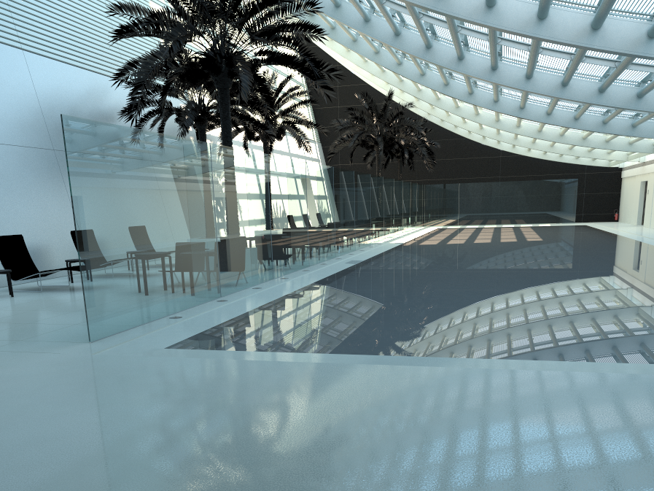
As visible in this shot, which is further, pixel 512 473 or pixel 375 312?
pixel 375 312

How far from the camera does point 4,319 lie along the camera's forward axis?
32.2ft

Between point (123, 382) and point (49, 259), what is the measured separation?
1151cm

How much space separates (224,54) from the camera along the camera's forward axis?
1479 cm

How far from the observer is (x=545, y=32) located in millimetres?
12602

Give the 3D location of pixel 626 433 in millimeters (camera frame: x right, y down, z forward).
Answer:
(2024, 1252, 4151)

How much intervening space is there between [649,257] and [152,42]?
18.5 m

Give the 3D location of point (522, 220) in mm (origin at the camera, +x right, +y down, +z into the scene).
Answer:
(12277, -1465, 41249)

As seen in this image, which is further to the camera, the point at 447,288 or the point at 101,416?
the point at 447,288

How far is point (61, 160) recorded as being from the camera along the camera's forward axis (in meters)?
17.8

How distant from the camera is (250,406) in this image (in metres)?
4.98

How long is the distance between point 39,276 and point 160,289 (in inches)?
230

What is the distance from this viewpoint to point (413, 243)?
2652 cm

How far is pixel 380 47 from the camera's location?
25509 millimetres

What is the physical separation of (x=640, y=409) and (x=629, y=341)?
9.13 feet

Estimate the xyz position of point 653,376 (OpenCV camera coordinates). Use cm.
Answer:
(290, 114, 556)

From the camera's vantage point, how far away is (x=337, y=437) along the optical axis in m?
4.22

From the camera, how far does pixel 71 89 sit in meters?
19.2

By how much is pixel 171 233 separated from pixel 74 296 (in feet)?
12.1

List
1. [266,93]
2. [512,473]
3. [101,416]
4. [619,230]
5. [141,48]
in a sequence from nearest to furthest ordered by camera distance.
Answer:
1. [512,473]
2. [101,416]
3. [266,93]
4. [141,48]
5. [619,230]

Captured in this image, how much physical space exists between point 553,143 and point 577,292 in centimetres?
2447

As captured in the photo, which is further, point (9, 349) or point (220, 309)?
point (220, 309)

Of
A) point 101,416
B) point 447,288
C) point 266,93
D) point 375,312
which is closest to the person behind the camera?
point 101,416
